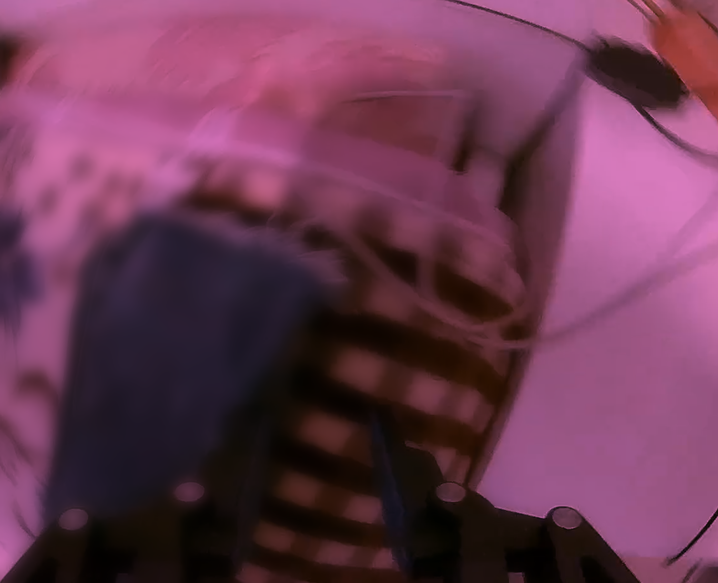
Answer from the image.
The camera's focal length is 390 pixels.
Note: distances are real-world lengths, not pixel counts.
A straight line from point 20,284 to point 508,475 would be 0.389 m long.
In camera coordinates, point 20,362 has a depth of 0.238 m.
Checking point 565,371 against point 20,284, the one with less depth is point 565,371.
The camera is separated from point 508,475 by 0.195 m.
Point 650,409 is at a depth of 0.187 m.
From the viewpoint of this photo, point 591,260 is 0.197 m away.
